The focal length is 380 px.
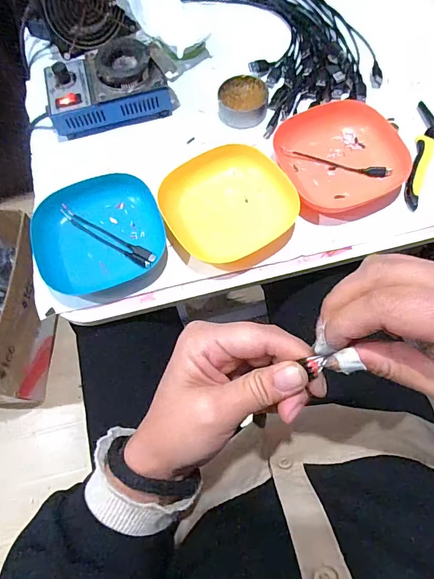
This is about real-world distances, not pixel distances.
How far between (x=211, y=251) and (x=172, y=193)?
81mm

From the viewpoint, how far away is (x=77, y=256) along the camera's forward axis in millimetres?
425

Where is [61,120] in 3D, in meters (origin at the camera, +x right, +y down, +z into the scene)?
(-0.192, -0.208, 0.474)

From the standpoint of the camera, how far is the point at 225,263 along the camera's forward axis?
41.7 cm

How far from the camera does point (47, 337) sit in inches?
34.96

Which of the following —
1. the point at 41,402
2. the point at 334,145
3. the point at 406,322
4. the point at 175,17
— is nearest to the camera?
the point at 406,322

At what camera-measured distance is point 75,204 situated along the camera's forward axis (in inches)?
17.48

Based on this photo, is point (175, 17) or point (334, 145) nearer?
point (334, 145)

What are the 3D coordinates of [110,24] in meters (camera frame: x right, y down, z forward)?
(-0.152, -0.376, 0.548)

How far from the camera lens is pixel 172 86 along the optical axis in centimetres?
53.3

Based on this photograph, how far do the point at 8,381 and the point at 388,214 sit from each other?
0.738 m

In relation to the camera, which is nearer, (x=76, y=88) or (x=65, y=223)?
(x=65, y=223)

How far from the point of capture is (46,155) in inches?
19.55

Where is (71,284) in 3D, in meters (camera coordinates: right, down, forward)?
(-0.155, -0.005, 0.410)

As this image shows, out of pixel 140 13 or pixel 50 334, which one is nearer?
pixel 140 13

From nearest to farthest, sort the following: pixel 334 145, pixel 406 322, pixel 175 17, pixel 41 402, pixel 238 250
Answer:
pixel 406 322, pixel 238 250, pixel 334 145, pixel 175 17, pixel 41 402

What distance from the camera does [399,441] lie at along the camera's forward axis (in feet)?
0.962

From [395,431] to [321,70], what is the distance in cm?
44.8

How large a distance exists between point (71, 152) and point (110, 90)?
0.303 feet

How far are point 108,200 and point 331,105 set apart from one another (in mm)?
296

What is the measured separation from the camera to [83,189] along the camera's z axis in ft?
1.447

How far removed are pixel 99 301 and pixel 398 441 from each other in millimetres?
312

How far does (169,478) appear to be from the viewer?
233 millimetres
